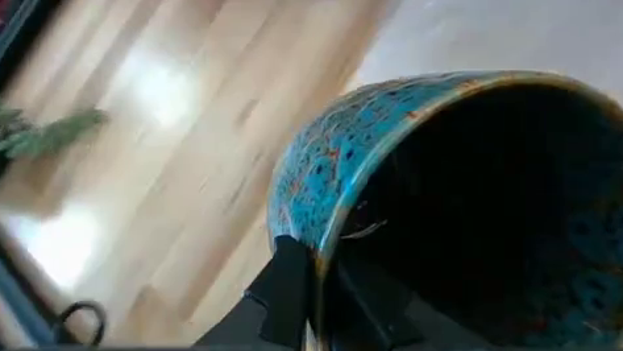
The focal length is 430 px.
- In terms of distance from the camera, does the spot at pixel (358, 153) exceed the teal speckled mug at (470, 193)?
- no
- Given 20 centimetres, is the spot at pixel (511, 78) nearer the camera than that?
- yes
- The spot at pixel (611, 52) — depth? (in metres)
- 0.279 metres
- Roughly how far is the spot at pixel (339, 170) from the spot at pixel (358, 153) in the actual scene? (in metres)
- 0.006 metres
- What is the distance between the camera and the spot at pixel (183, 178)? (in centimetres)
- 33.6 centimetres
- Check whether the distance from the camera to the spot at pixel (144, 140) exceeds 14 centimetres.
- yes
